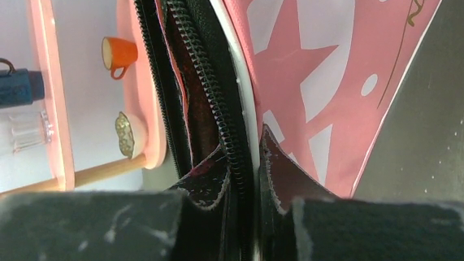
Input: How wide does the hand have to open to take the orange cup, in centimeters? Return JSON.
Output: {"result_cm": 6.5}
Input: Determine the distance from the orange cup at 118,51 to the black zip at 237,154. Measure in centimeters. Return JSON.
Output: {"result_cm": 58.2}
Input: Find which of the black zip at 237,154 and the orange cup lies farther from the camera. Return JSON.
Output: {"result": "orange cup"}
